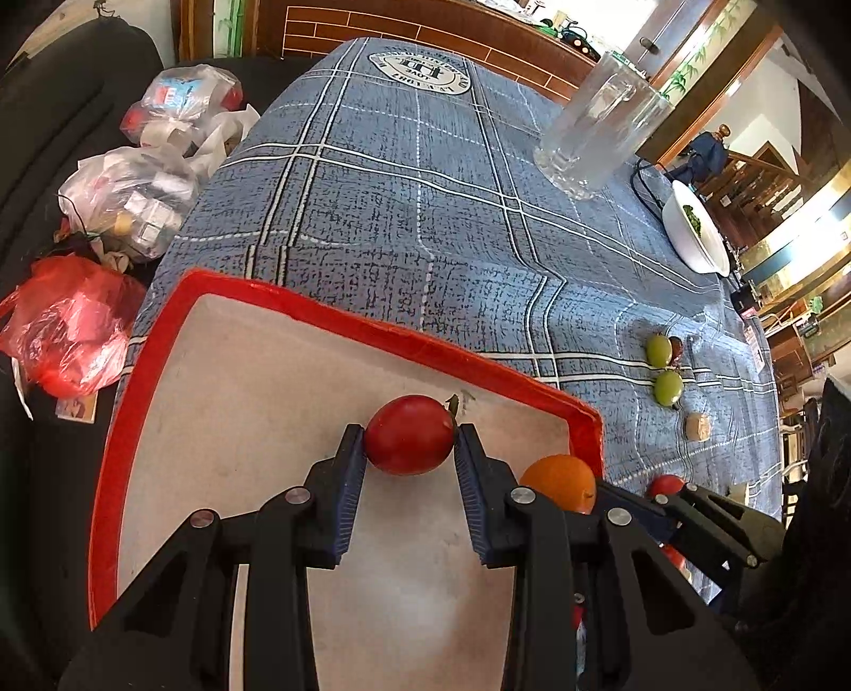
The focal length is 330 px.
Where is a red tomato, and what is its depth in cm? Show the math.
Location: (409, 437)
Opposite edges: (364, 435), (453, 435)
Size in the image = 453 − 364 = 89 px
Physical size ≈ 3.2 cm
Depth = focal length × physical size ÷ size in the image = 330 × 3.2 ÷ 89 = 11.9 cm
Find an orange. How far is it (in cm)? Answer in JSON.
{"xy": [565, 478], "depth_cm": 10.9}
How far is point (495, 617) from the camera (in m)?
0.117
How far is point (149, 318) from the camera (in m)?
0.124
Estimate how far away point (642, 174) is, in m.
0.386
